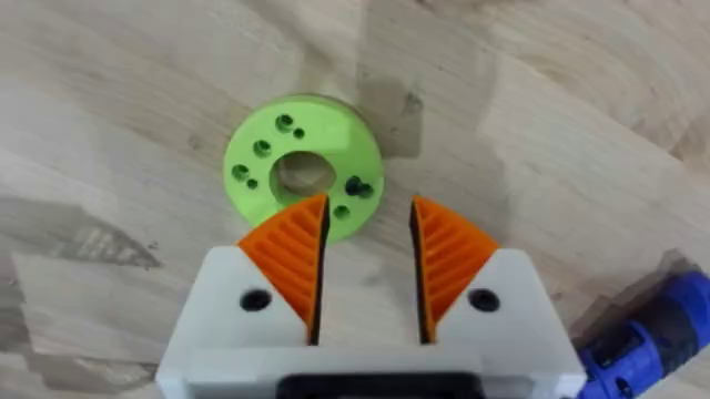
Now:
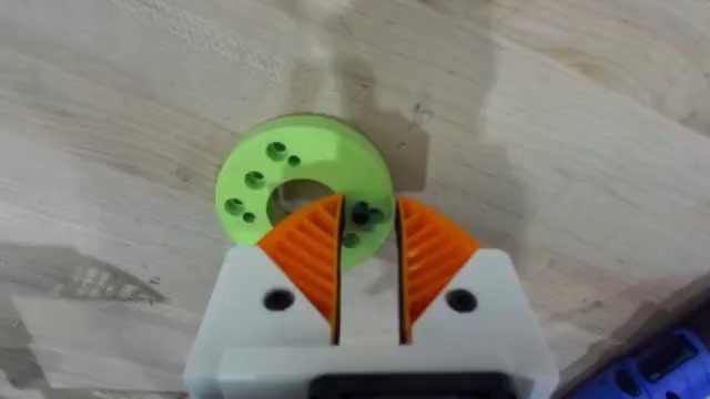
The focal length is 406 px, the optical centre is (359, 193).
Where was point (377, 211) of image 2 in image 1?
[368, 186]
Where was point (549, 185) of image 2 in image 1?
[520, 178]
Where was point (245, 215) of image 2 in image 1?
[249, 181]
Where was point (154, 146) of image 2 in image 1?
[172, 114]
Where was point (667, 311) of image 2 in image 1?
[620, 306]
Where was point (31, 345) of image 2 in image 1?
[22, 305]
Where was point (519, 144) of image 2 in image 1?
[496, 138]
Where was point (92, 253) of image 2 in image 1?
[98, 213]
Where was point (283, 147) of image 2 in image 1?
[290, 121]
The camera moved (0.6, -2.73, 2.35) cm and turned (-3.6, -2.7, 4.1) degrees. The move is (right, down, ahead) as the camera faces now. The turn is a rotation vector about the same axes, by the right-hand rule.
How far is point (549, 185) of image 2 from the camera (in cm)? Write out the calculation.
In image 1: (520, 178)
Lens distortion: small
With the camera's turn undone = (520, 178) rotated by (3.6, 2.7, -4.1) degrees = (541, 139)
Disparity in y = 139 - 185 = -46 px
Pixels from centre = 139 - 193 = -54 px
Depth = (focal length * move down - pixels from centre * move ahead) / disparity = (406 * (-2.73) - (-54) * 2.35) / (-46) = (-1108.38 - (-126.9)) / (-46) = -981.48 / (-46) = 21.3 cm
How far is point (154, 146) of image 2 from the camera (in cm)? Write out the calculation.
In image 1: (172, 114)
Lens distortion: small
With the camera's turn undone = (172, 114) rotated by (3.6, 2.7, -4.1) degrees = (186, 102)
Disparity in y = 102 - 146 = -44 px
Pixels from centre = 102 - 193 = -91 px
Depth = (focal length * move down - pixels from centre * move ahead) / disparity = (406 * (-2.73) - (-91) * 2.35) / (-44) = (-1108.38 - (-213.85)) / (-44) = -894.53 / (-44) = 20.3 cm
